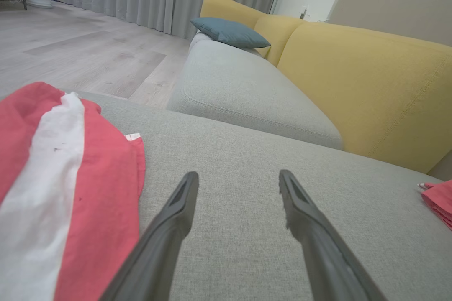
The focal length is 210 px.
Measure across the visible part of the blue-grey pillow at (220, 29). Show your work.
Physical size ≈ 65.0 cm
Endpoints: (191, 20), (270, 45)
Size in the image = √((270 - 191)² + (45 - 20)²) = 83 px
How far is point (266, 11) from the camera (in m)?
3.070
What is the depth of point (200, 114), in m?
0.527
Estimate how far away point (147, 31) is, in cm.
276.4
